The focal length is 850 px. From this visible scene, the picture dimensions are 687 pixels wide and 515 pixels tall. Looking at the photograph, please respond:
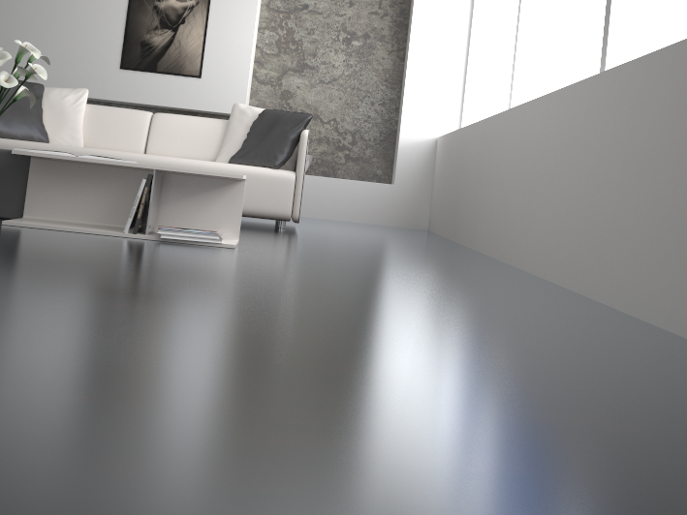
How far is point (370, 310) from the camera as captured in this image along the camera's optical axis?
7.43 feet

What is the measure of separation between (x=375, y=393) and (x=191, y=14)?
6959 mm

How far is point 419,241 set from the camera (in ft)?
19.2

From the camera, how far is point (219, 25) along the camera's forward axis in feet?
25.3

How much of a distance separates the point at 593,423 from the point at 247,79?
6841 millimetres

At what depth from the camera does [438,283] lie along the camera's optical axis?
317cm

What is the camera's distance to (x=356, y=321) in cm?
205

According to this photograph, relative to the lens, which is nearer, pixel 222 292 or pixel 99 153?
pixel 222 292

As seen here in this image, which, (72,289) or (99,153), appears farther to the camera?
(99,153)

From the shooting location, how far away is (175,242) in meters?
3.67

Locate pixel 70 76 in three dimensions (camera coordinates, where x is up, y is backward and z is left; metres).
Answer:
(1.65, -7.73, 2.51)

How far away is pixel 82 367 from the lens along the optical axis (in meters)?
1.32

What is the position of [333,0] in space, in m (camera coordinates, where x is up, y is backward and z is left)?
(2.48, -8.01, 0.10)

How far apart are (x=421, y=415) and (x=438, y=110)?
683 centimetres

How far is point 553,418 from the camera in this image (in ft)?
4.33

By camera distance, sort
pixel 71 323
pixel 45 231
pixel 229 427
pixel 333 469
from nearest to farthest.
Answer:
pixel 333 469
pixel 229 427
pixel 71 323
pixel 45 231

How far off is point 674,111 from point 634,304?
2.10 feet

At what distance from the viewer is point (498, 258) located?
15.9 feet

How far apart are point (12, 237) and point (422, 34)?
17.8ft

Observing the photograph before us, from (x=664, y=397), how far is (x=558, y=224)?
86.4 inches

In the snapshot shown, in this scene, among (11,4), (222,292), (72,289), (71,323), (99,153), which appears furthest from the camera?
(11,4)

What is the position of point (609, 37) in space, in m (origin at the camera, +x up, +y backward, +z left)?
(1.01, -3.83, -1.24)

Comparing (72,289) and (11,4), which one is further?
(11,4)
